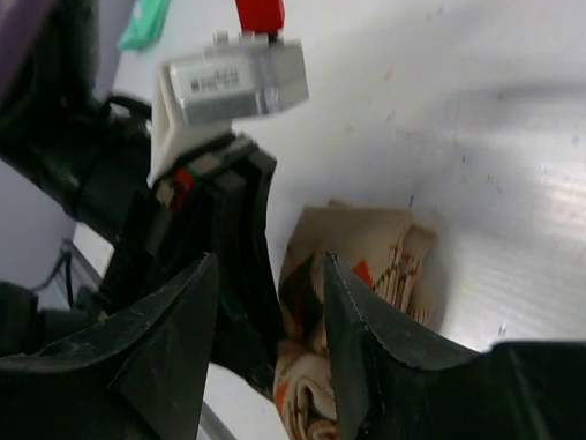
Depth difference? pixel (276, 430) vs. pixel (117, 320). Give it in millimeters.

Approx. 183 millimetres.

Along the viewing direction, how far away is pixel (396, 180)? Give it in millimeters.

Approx. 239 millimetres.

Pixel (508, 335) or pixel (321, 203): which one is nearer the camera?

Pixel (508, 335).

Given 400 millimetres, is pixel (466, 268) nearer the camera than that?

Yes.

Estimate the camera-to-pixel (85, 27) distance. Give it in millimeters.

Approx. 176 millimetres.

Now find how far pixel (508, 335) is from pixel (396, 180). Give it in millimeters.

Approx. 93 millimetres.

